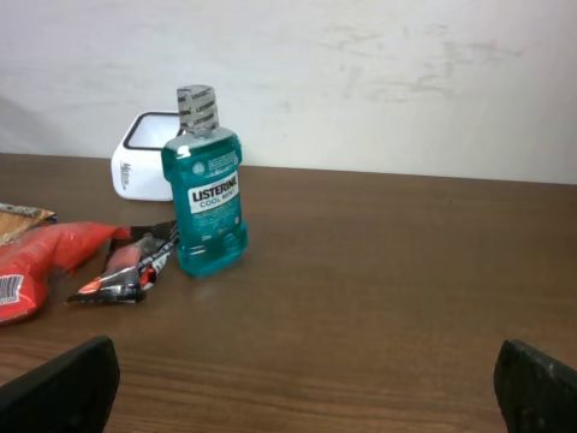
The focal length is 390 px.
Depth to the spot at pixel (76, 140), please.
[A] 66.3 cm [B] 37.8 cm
A
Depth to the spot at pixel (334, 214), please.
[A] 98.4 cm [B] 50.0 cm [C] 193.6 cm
B
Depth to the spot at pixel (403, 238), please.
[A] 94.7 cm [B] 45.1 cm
B
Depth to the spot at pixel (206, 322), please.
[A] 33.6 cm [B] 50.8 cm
A
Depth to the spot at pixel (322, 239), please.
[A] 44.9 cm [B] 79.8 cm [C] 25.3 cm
A
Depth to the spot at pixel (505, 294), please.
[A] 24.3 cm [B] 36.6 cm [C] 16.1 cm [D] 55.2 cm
B
